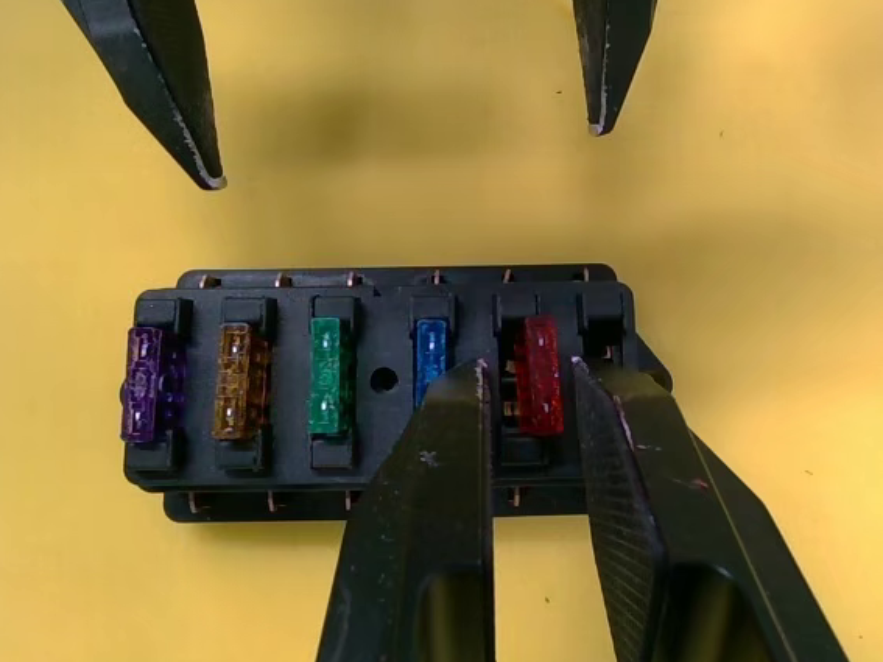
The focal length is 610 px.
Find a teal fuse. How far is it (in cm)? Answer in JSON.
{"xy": [329, 405], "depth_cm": 10.0}
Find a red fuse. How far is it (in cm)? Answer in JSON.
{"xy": [536, 354], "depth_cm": 10.7}
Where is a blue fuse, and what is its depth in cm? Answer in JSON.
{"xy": [430, 331], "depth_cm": 10.7}
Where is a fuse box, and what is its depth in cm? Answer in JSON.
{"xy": [274, 388], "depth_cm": 10.7}
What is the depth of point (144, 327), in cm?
10.1
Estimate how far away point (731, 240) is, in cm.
13.8
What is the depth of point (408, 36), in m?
0.148
